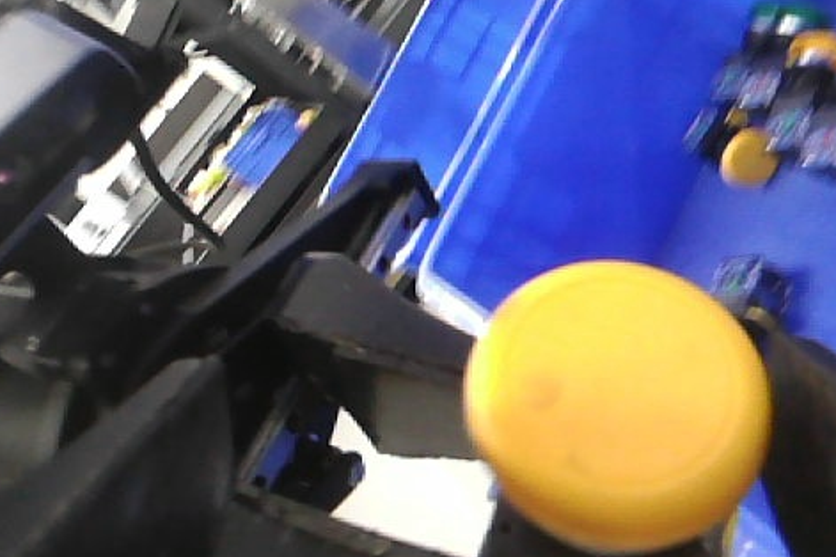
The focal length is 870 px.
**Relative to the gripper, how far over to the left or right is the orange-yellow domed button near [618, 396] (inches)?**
0.6in to the right

